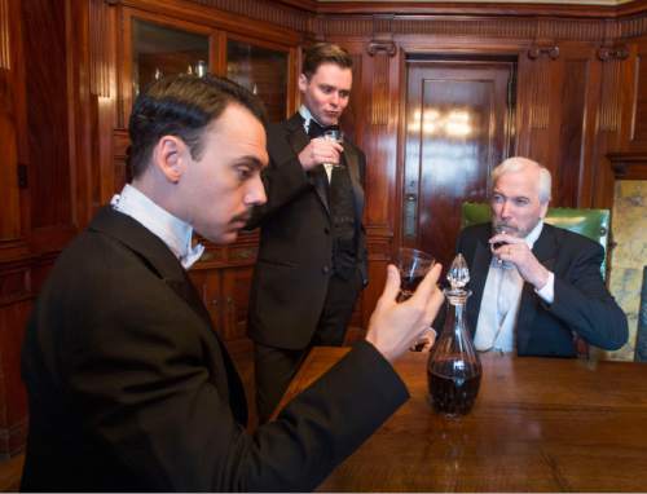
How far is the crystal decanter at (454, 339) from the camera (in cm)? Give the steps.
Opposite edges: (456, 254), (455, 415)
Real size ≈ 34.1 cm
Size in pixels = √((456 - 455)² + (415 - 254)²) = 161 px
Focal length ≈ 560 px
Depth = focal length × real size / size in pixels = 560 × 34.1 / 161 = 118.6 cm
